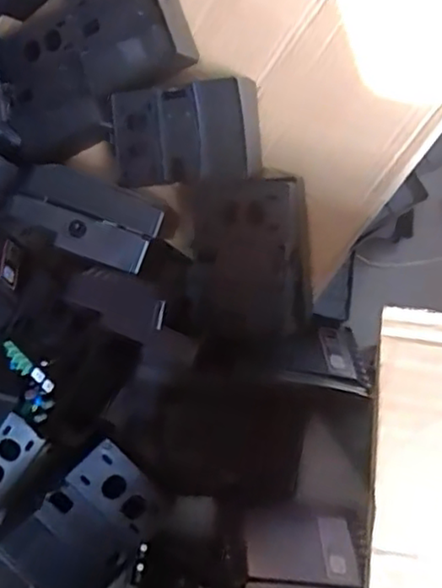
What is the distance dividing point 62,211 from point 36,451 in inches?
8.46

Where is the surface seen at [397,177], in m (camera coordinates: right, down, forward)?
(0.139, -0.094, 0.519)

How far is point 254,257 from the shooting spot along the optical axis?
0.54 meters

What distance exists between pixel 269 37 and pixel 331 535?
16.83 inches

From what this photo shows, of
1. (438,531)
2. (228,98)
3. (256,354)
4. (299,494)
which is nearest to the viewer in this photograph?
(438,531)

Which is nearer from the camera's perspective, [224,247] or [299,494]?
[224,247]

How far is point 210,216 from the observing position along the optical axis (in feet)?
1.78

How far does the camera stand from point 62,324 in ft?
1.92

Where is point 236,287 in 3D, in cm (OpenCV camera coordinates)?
(1.2, -0.7, 55.3)

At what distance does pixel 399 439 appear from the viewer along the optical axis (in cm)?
30.1

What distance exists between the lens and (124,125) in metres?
0.56

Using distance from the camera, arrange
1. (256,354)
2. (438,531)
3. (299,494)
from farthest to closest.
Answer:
(299,494), (256,354), (438,531)

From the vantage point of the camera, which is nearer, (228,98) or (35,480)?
(228,98)

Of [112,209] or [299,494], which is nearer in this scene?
[112,209]

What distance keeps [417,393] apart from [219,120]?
0.31 metres

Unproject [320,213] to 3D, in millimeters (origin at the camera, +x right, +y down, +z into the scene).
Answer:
(86, -71, 567)

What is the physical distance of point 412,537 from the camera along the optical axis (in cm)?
29.7

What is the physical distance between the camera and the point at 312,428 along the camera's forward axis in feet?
2.08

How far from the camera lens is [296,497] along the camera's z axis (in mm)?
632

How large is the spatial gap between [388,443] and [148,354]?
0.32 meters

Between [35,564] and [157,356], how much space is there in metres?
0.19

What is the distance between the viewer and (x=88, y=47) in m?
0.55

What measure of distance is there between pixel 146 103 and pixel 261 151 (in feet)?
0.36
